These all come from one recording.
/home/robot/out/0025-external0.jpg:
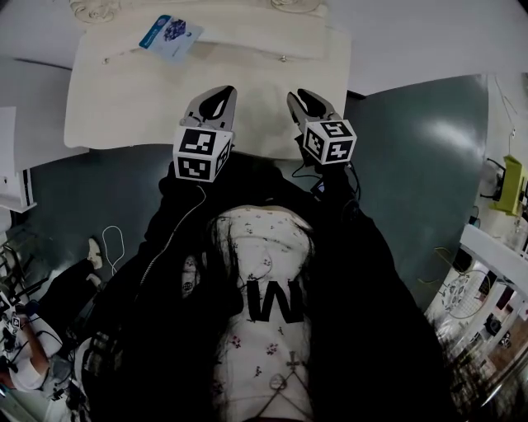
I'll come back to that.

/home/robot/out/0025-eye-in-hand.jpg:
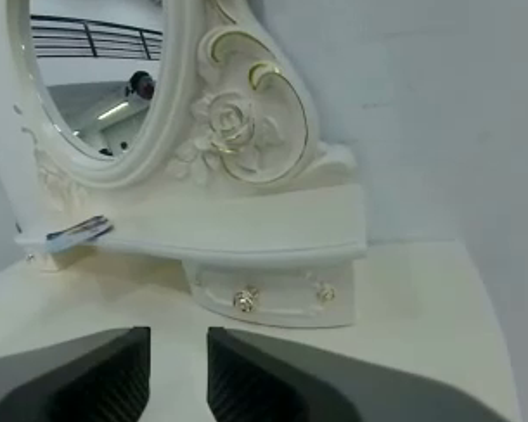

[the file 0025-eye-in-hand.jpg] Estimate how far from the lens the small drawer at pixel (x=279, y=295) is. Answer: 229 millimeters
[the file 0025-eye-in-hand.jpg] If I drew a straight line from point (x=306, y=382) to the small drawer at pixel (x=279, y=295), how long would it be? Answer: 156 millimeters
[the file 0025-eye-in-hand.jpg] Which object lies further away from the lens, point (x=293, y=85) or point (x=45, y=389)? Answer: point (x=293, y=85)
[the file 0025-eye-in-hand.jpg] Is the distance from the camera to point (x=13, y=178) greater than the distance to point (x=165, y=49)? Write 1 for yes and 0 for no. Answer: 1
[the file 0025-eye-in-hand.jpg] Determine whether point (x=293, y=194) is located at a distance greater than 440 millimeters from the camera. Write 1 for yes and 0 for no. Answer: 0
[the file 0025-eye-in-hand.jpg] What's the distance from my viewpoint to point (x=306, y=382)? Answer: 75 millimeters
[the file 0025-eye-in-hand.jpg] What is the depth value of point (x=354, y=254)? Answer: 191 millimeters
